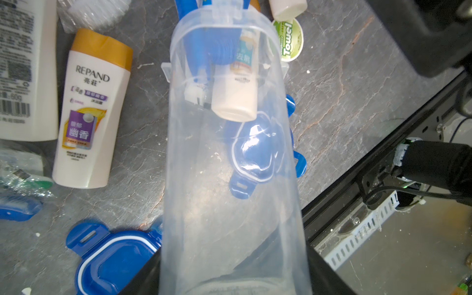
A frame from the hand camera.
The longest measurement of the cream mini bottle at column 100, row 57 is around 11.7 centimeters.
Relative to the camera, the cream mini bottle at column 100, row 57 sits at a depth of 12.8 centimeters.
